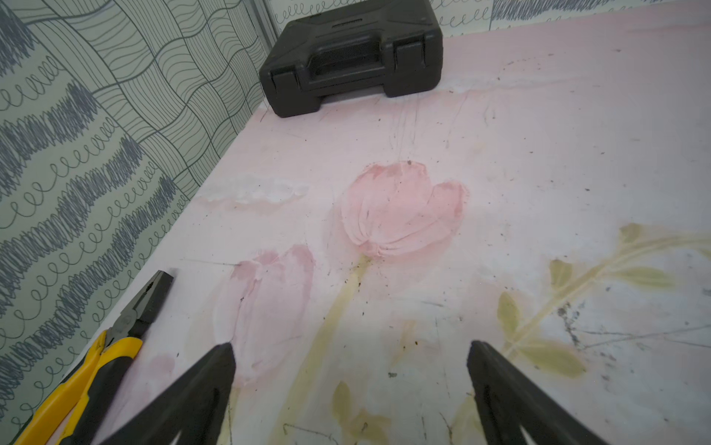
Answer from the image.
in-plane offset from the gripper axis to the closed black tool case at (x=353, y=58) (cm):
right 0.3, up 11.3
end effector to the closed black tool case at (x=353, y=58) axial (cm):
32.1
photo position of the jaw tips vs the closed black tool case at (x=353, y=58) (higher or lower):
lower
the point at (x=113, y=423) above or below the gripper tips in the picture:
below
